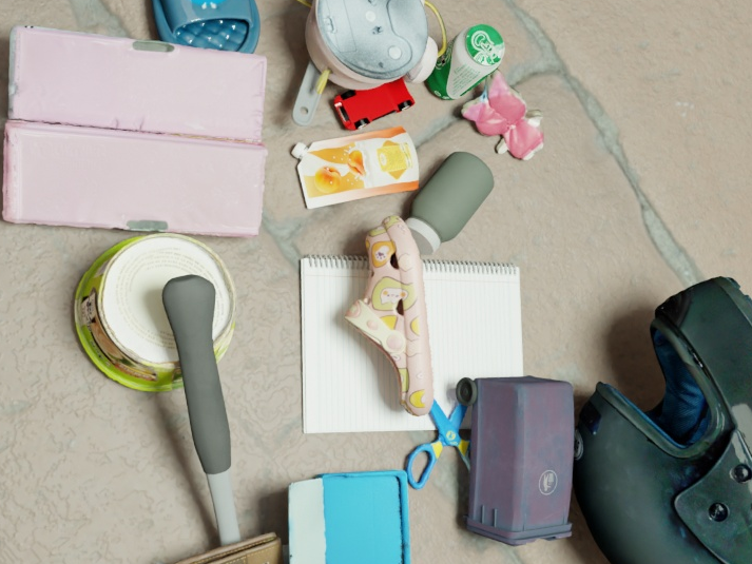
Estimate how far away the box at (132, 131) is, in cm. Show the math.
Edges: (2, 147), (266, 149)
True size ≈ 24.0 cm
Apparent size = √((266 − 2)² + (149 − 147)²) = 264 px
Focal length ≈ 970 px
Distance = focal length × true size ÷ apparent size = 970 × 24.0 ÷ 264 = 88.2 cm
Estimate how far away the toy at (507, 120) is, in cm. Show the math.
Edges: (483, 89), (541, 148)
True size ≈ 9.1 cm
Apparent size = √((541 − 483)² + (148 − 89)²) = 83 px
Distance = focal length × true size ÷ apparent size = 970 × 9.1 ÷ 83 = 106.3 cm
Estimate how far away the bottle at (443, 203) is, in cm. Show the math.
Edges: (481, 159), (416, 242)
True size ≈ 11.0 cm
Apparent size = √((481 − 416)² + (242 − 159)²) = 105 px
Distance = focal length × true size ÷ apparent size = 970 × 11.0 ÷ 105 = 101.6 cm
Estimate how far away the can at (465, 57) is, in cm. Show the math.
Edges: (429, 92), (500, 33)
True size ≈ 9.6 cm
Apparent size = √((500 − 429)² + (92 − 33)²) = 92 px
Distance = focal length × true size ÷ apparent size = 970 × 9.6 ÷ 92 = 101.2 cm
